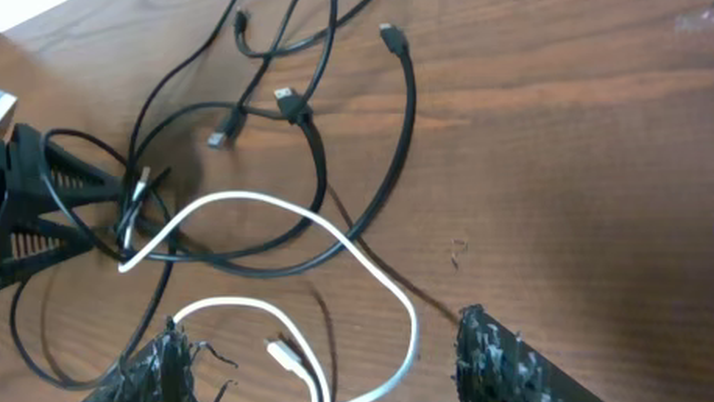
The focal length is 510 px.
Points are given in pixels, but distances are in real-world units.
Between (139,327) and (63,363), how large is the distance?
81mm

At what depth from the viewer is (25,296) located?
1.393 ft

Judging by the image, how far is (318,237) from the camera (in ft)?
0.979

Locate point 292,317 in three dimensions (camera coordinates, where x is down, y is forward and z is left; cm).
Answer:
(6.4, 28.2, 3.7)

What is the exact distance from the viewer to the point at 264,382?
10.68 inches

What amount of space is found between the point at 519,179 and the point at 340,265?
10.3 centimetres

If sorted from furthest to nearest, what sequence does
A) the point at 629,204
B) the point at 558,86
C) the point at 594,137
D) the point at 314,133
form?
the point at 314,133 → the point at 558,86 → the point at 594,137 → the point at 629,204

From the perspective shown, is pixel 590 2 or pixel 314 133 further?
pixel 314 133

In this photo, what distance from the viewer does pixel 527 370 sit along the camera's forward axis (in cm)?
7.5

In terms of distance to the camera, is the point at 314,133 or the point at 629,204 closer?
the point at 629,204

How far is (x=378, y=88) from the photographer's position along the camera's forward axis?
0.331 metres

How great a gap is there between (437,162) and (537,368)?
0.700 feet

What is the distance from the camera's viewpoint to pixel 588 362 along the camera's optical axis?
0.207m

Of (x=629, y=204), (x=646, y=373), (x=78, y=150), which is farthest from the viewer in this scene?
(x=78, y=150)

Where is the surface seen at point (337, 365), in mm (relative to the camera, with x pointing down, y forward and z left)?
(82, 256, 10)

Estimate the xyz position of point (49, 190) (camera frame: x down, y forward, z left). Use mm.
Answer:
(-6, 293, 189)

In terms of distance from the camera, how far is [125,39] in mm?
575

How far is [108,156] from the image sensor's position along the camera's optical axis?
0.465m

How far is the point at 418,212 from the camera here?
0.898 ft

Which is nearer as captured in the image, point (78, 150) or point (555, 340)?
point (555, 340)

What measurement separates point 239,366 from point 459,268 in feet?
0.442

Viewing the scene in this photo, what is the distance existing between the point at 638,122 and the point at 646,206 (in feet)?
0.140
